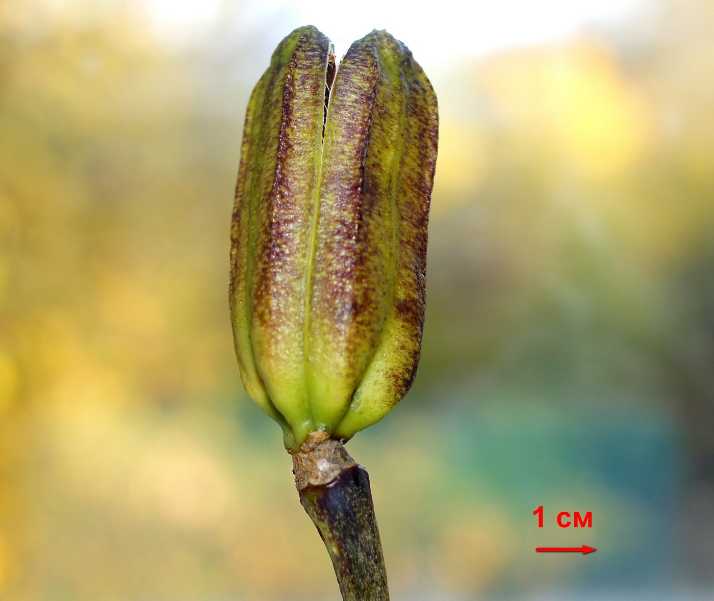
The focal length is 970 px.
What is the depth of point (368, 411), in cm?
15.7
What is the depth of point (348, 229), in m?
0.155
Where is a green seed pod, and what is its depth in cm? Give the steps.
Pixel: (333, 234)
Edge pixels: (296, 448), (358, 40)
Apparent size = √((358 - 296)² + (448 - 40)²) = 413 px
Actual size ≈ 6.7 cm
Distance from the camera = focal length · actual size / apparent size = 970 · 6.7 / 413 = 15.7 cm
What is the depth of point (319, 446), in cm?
15.6
